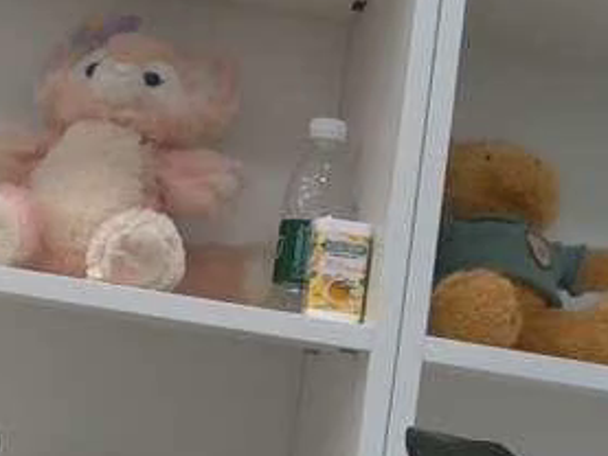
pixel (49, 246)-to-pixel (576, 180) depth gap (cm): 26
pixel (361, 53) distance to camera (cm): 84
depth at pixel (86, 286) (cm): 60
